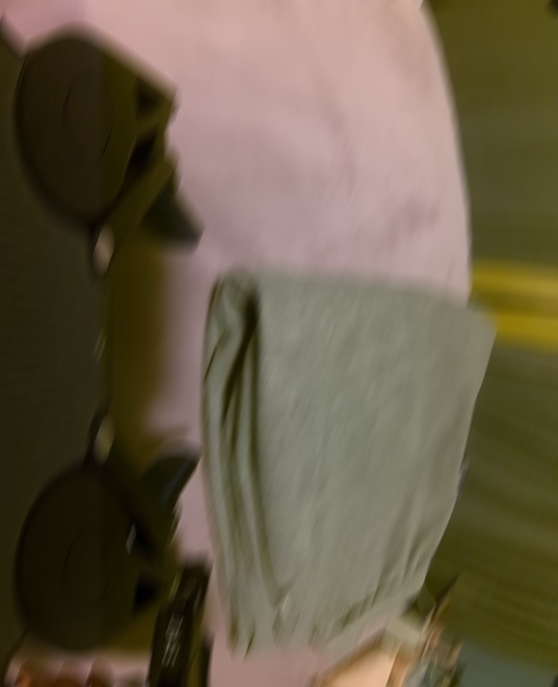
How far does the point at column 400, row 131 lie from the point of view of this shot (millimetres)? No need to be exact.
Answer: Approximately 221 mm.
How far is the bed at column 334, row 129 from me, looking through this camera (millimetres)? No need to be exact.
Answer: Approximately 179 mm.
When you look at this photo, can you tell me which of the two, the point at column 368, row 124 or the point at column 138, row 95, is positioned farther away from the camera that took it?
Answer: The point at column 368, row 124.
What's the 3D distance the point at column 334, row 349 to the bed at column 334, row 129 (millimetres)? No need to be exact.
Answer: Approximately 153 mm.
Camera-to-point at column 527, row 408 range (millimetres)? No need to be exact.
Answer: Approximately 744 mm.
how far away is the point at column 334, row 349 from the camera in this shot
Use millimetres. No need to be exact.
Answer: Approximately 139 mm.
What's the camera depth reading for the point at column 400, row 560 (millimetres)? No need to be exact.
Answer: Approximately 202 mm.
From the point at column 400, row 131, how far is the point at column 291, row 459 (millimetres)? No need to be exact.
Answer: Approximately 273 mm.
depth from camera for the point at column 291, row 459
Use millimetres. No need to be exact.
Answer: Approximately 133 mm.
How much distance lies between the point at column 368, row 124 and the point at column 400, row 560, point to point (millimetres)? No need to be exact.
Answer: Approximately 344 mm.
